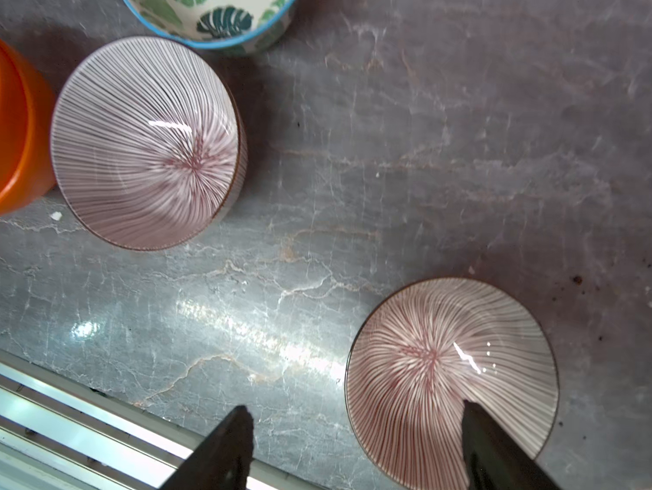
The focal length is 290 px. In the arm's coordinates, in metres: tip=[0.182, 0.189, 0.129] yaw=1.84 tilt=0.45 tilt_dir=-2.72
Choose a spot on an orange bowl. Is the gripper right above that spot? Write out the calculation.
Orange bowl: at (31, 181)
Where the gripper would land: (363, 349)
Error right in the picture: about -0.202 m
Error up in the picture: about 0.090 m
Picture right, in the arm's axes = (cos(yaw), sin(yaw)) = (cos(1.84), sin(1.84)) = (-0.266, 0.964)
Picture up, in the arm's axes = (-sin(yaw), cos(yaw)) = (-0.964, -0.266)
Move = error right * picture right + error up * picture up = -0.202 * (-0.266, 0.964) + 0.090 * (-0.964, -0.266) = (-0.033, -0.219) m
Target = tip + move = (0.182, 0.189) + (-0.033, -0.219) = (0.149, -0.030) m
Length of the move = sqrt((-0.033)^2 + (-0.219)^2) = 0.221 m
Lined up (within 0.02 m)? 0.221 >= 0.02, so no
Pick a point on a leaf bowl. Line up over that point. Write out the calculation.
Leaf bowl: at (237, 24)
Where the gripper would land: (363, 349)
Error right in the picture: about -0.093 m
Error up in the picture: about 0.202 m
Picture right, in the arm's axes = (cos(yaw), sin(yaw)) = (cos(1.84), sin(1.84)) = (-0.266, 0.964)
Picture up, in the arm's axes = (-sin(yaw), cos(yaw)) = (-0.964, -0.266)
Move = error right * picture right + error up * picture up = -0.093 * (-0.266, 0.964) + 0.202 * (-0.964, -0.266) = (-0.170, -0.143) m
Target = tip + move = (0.182, 0.189) + (-0.170, -0.143) = (0.012, 0.046) m
Length of the move = sqrt((-0.170)^2 + (-0.143)^2) = 0.222 m
Lined up to begin with (within 0.02 m)? 0.222 >= 0.02, so no
